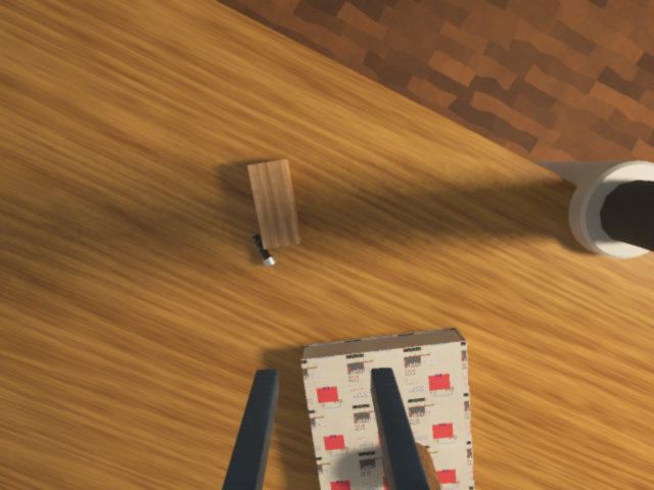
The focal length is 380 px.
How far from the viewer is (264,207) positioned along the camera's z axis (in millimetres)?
340

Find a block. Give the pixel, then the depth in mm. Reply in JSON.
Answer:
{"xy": [275, 203], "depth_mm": 339}

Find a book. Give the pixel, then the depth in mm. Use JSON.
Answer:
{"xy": [424, 396], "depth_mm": 371}

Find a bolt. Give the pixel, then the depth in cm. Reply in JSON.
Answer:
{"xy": [264, 252], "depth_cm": 36.3}

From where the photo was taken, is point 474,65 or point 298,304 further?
point 474,65

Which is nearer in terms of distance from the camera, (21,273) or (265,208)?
(265,208)

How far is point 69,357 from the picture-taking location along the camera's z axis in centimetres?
39.7

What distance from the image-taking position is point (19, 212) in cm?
36.4

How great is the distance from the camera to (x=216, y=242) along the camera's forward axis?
0.370 m

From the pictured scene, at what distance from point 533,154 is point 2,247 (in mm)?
1102

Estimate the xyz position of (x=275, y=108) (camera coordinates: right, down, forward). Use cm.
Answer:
(-4.7, -12.4, 34.3)

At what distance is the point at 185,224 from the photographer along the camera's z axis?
1.201ft

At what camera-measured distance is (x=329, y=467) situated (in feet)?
1.276

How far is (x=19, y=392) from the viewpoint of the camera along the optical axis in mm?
406

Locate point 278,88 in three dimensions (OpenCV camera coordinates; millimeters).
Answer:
(-44, -141, 339)

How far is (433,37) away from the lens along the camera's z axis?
3.097 ft

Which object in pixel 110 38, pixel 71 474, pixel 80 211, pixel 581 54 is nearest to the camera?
pixel 110 38

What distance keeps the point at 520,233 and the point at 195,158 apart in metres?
0.319

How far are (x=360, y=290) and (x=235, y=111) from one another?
20.7 centimetres

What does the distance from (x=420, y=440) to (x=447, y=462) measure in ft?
0.128
